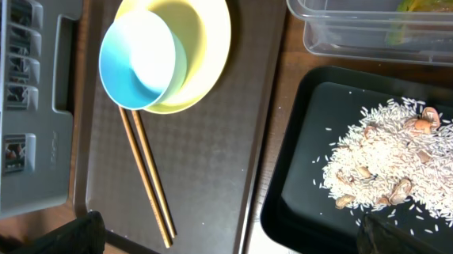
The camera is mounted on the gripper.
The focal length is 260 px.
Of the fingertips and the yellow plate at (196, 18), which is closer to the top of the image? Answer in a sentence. The yellow plate at (196, 18) is nearer the top of the image than the fingertips.
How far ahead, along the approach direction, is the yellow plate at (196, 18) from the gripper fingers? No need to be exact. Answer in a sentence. Along where the gripper points, the separation between its tips and the yellow plate at (196, 18) is 29 cm.
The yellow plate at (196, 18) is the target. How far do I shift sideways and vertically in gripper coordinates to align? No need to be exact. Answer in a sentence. To center the yellow plate at (196, 18) on the tool axis, the gripper moves 4 cm to the left and 8 cm up.
